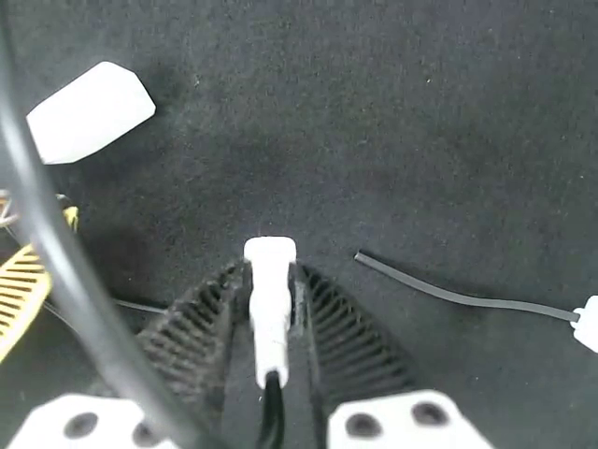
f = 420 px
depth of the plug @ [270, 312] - 4.7 in
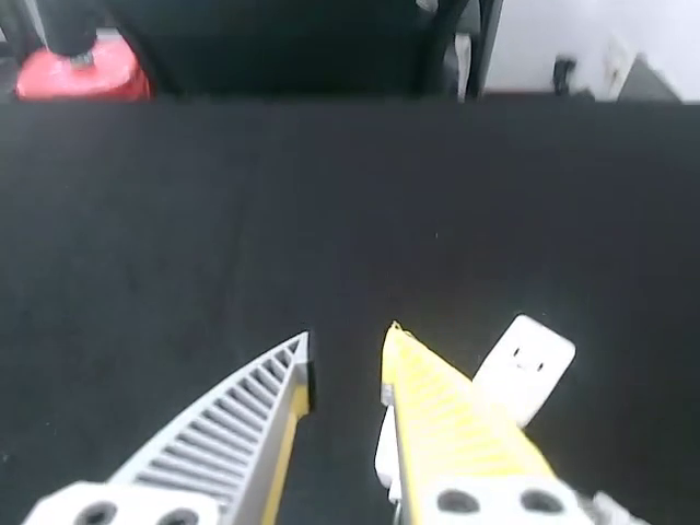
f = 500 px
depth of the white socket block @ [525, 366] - 9.0 in
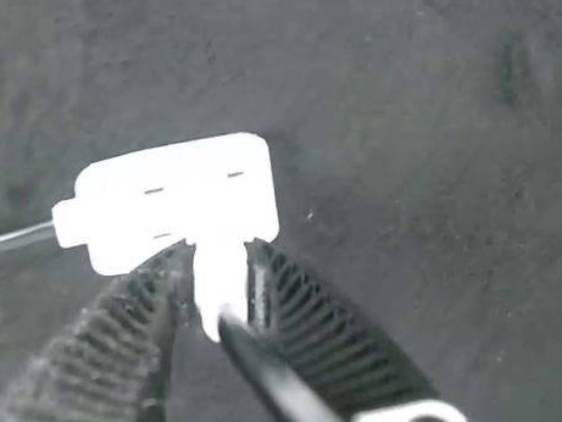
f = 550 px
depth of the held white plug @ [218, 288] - 4.8 in
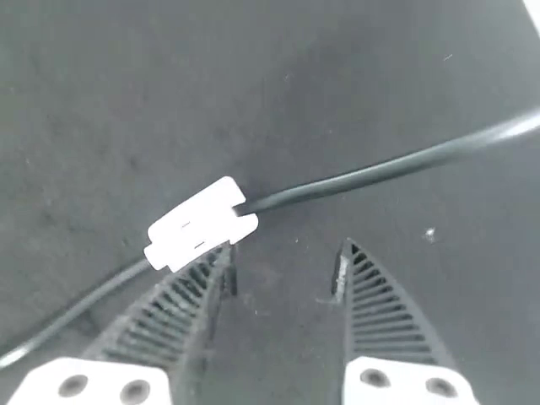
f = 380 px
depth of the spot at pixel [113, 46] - 7.2 in
